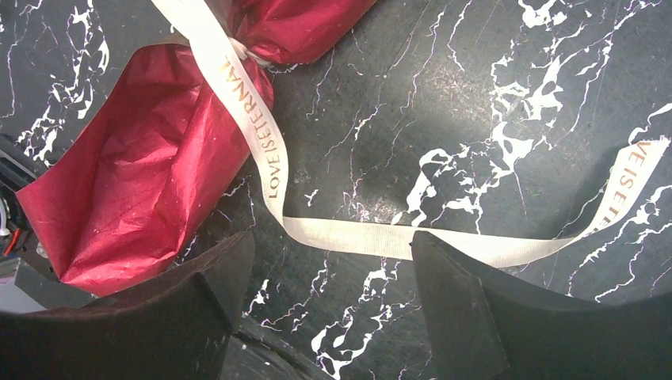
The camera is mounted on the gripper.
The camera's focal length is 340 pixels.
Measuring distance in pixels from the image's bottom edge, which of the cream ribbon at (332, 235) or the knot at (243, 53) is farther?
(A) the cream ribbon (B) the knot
B
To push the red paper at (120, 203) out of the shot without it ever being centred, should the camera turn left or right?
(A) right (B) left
A
